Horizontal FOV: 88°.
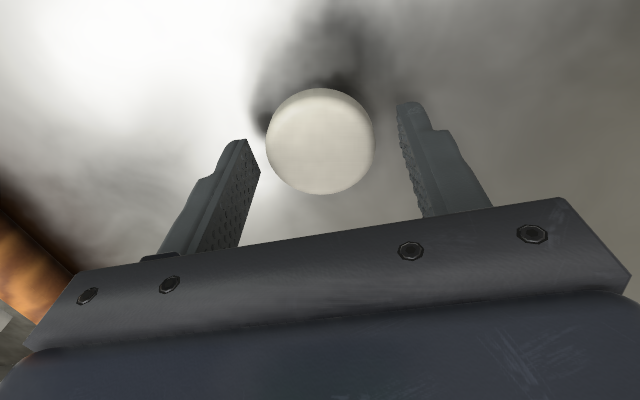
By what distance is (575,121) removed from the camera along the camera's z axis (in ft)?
0.543

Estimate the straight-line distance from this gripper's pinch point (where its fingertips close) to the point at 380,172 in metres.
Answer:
0.048

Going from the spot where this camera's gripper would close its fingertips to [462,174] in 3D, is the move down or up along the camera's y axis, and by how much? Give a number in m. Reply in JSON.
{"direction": "down", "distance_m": 0.020}

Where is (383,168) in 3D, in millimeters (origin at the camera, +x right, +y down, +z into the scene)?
(36, -18, 185)

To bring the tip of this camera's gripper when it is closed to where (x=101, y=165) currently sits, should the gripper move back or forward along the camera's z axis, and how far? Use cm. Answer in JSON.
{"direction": "forward", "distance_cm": 3.5}

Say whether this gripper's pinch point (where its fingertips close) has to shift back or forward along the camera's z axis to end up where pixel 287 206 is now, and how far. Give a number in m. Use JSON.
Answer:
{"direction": "forward", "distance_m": 0.051}

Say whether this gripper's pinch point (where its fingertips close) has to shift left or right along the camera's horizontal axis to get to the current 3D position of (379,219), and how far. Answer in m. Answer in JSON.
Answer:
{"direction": "right", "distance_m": 0.036}

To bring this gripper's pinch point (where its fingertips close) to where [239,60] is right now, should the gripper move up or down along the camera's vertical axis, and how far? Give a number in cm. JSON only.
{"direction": "up", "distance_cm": 3.6}

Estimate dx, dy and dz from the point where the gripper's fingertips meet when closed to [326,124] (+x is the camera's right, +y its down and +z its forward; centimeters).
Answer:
(0.1, -0.3, -2.1)

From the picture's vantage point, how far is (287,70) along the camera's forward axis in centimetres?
15.3

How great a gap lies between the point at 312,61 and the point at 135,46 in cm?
8.0

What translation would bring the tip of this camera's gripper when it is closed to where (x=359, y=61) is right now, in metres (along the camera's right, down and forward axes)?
(0.016, -0.036, -0.003)

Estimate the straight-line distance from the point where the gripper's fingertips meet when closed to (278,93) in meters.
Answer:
0.033

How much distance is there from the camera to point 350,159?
14.3cm

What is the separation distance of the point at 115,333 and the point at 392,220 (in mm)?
169

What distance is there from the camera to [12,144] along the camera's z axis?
18.1cm

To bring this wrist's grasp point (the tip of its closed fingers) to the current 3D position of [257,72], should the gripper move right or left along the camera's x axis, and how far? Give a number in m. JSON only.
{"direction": "left", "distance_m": 0.031}

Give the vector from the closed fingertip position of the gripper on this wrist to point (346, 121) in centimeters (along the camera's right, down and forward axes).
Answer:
(0.9, -0.4, -2.2)

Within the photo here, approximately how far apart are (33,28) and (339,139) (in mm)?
143

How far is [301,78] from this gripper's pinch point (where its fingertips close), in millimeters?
32
